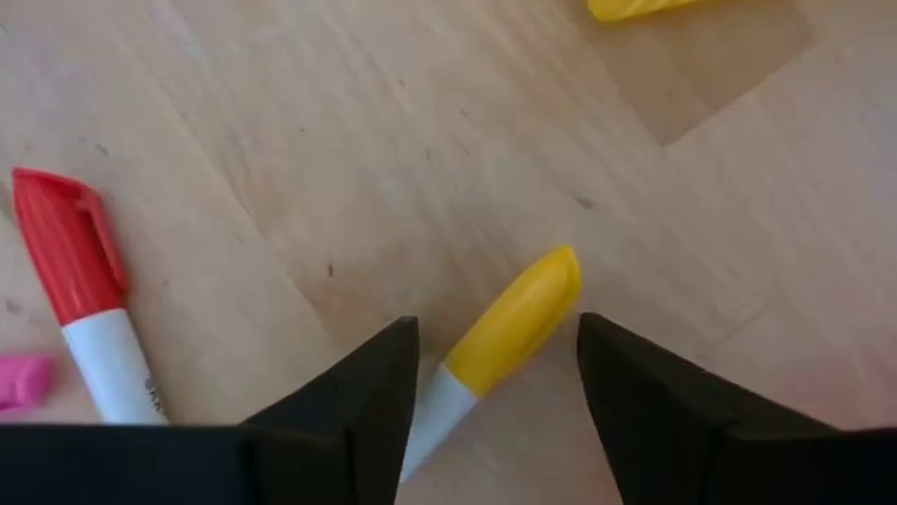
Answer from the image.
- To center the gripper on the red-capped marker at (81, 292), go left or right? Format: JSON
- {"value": "left"}
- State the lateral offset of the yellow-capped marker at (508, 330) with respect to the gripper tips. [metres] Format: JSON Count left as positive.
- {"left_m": -0.003}
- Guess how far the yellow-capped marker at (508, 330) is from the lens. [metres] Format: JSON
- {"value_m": 0.106}
